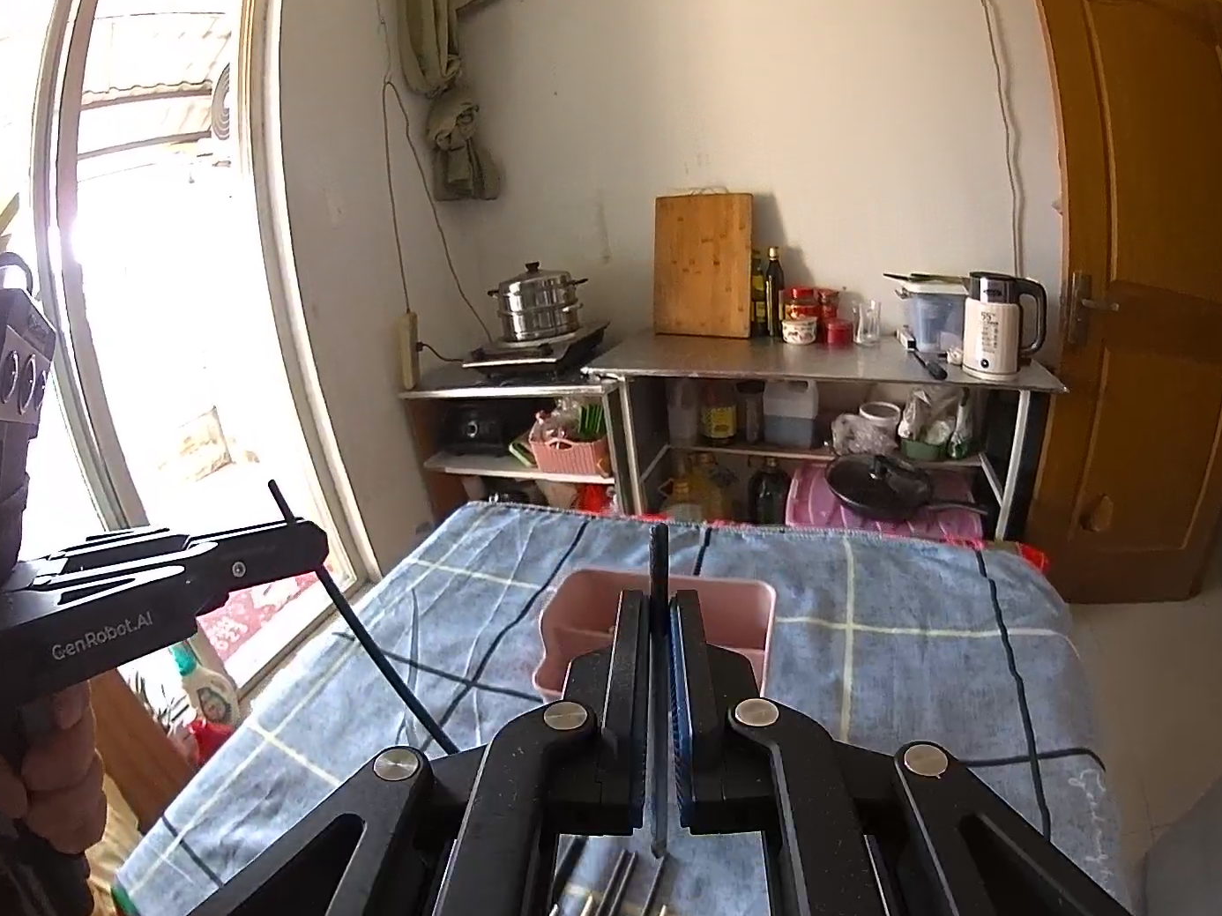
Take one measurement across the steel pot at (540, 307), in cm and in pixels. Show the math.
Physical size ≈ 24.1 cm
Edge pixels: (498, 313), (576, 289)
Size in the image = √((576 - 498)² + (313 - 289)²) = 82 px
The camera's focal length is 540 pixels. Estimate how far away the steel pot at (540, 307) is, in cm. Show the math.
Distance from the camera = focal length × physical size / size in the image = 540 × 24.1 / 82 = 158.7 cm
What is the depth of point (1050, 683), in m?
0.361
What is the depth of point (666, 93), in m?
1.392
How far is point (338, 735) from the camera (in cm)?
39.8
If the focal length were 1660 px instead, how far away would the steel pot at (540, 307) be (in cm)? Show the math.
Distance from the camera = focal length × physical size / size in the image = 1660 × 24.1 / 82 = 487.9 cm
